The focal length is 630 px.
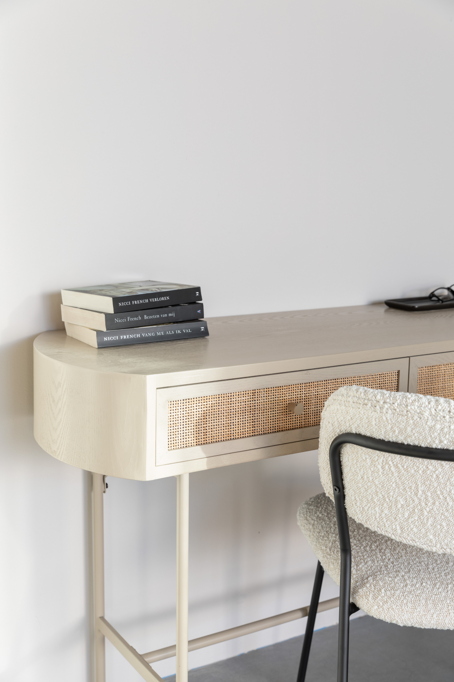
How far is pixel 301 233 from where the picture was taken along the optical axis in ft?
5.27

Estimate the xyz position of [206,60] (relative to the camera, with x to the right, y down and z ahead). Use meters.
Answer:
(-0.04, -0.62, 1.40)

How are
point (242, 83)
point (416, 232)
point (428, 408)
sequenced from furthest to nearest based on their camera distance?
point (416, 232) > point (242, 83) > point (428, 408)

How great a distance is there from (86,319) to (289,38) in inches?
34.1

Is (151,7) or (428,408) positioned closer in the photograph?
(428,408)

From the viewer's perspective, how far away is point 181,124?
1.39 m

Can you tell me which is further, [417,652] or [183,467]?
[417,652]

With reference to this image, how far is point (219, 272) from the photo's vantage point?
1.49m

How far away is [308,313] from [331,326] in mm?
190

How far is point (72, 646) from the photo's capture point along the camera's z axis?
140cm

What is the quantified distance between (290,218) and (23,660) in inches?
46.4

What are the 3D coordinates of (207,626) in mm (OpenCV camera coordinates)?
(-50, 717, 1582)

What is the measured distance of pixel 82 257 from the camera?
4.32 ft

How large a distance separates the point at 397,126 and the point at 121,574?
1358 mm

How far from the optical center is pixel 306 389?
1112mm

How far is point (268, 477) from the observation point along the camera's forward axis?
5.36 ft

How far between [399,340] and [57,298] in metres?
0.70

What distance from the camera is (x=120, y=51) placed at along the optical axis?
129cm

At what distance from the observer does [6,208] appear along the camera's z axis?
1.22 m

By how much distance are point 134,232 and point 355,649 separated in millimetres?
1204

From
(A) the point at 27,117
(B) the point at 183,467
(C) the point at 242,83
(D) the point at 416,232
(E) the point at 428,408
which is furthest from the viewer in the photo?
(D) the point at 416,232

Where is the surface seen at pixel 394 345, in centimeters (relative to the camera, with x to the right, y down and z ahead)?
(32, 1, 121)

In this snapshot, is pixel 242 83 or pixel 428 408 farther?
pixel 242 83
